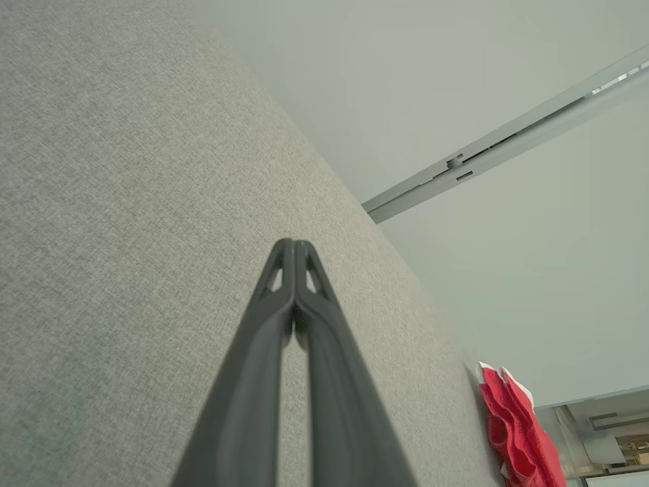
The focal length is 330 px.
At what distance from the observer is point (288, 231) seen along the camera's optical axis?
262 millimetres

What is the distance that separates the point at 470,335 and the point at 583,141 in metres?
0.58

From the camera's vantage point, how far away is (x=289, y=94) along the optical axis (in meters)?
0.64

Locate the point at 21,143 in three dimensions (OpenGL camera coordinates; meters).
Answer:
(-0.132, 0.044, -0.125)

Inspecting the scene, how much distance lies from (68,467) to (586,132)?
85.0 cm

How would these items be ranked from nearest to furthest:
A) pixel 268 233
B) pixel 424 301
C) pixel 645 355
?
pixel 268 233
pixel 424 301
pixel 645 355

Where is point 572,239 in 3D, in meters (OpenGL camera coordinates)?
(0.551, 0.011, -0.793)

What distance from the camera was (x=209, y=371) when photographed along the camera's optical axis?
6.30 inches

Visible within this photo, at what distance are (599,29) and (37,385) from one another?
810mm

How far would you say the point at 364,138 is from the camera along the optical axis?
2.254 ft

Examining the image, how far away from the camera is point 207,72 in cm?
27.0

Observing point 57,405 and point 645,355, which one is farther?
point 645,355

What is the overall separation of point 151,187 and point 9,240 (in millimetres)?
72

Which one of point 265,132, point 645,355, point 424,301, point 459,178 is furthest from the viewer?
point 645,355

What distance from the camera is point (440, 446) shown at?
319 mm

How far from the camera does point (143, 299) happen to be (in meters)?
0.15

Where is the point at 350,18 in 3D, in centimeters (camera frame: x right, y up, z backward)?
(4.5, 38.6, -55.9)

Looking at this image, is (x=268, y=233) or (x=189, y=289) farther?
(x=268, y=233)

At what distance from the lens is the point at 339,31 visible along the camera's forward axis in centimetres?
57.0

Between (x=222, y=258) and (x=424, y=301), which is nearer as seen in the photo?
(x=222, y=258)

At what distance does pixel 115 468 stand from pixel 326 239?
0.748 feet

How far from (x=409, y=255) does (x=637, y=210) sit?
46.6 cm

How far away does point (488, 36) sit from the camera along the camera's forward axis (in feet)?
1.86
